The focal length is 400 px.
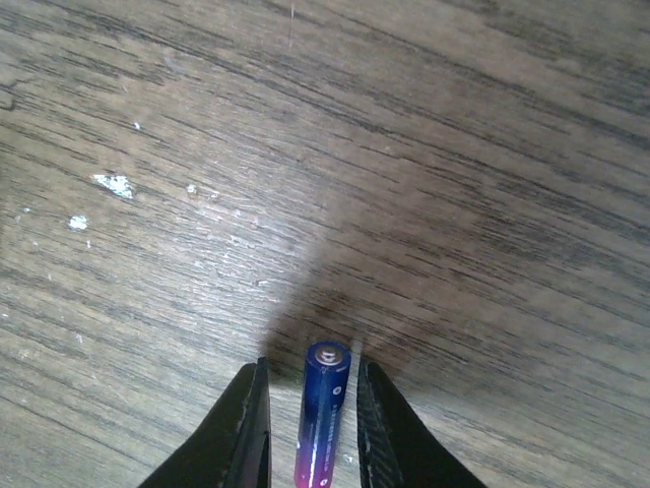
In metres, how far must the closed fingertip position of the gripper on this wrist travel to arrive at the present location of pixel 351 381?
0.006

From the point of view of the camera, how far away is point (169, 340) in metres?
0.105

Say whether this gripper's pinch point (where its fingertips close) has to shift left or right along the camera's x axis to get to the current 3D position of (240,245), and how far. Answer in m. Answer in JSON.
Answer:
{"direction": "left", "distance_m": 0.020}

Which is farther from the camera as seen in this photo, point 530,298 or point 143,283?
point 143,283

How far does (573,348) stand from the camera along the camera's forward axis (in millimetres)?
81

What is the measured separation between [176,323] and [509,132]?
88 millimetres

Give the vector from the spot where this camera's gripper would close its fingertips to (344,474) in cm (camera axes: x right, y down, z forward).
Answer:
(0.4, 3.0, 1.5)

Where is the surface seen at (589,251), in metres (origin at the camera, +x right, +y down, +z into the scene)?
(0.050, 0.001, 0.073)

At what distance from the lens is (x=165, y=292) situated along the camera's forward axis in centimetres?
9.9

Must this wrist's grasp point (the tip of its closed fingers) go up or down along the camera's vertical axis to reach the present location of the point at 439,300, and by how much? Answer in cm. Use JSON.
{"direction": "up", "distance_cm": 2.3}

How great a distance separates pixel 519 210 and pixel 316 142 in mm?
40

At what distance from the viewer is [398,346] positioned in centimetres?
9.0

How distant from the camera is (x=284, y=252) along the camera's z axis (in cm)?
8.7

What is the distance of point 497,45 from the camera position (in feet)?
0.210

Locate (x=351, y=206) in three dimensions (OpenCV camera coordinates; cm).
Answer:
(0.6, -0.7, 8.0)

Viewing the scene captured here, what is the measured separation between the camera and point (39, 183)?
95 mm

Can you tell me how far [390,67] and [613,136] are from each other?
0.039m

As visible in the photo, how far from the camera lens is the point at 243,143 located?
0.080 metres

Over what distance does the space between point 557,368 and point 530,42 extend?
0.064 m

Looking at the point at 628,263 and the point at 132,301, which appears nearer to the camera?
the point at 628,263

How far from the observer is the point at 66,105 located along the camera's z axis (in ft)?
0.280

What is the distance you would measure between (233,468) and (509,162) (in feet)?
0.230

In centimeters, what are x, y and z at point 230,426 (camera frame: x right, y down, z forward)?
(-1.6, 3.1, 6.8)

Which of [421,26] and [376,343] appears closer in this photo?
[421,26]

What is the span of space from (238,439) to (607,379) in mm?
76
